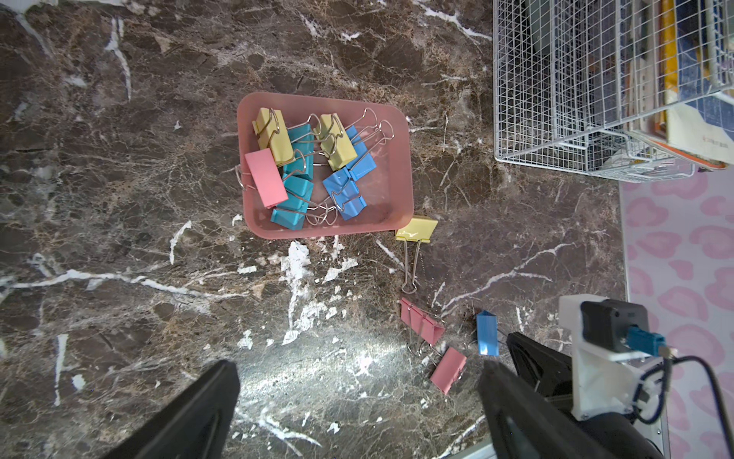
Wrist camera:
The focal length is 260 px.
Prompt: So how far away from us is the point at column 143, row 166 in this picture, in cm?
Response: Close to 24.5 cm.

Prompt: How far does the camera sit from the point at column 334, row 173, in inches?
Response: Close to 11.2 in.

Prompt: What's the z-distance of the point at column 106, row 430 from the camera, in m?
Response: The depth is 0.230 m.

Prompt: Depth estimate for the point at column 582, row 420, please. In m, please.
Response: Roughly 0.214 m from the viewpoint.

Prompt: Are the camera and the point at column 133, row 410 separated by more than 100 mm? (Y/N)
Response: Y

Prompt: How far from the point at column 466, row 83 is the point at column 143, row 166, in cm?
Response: ~41.8 cm

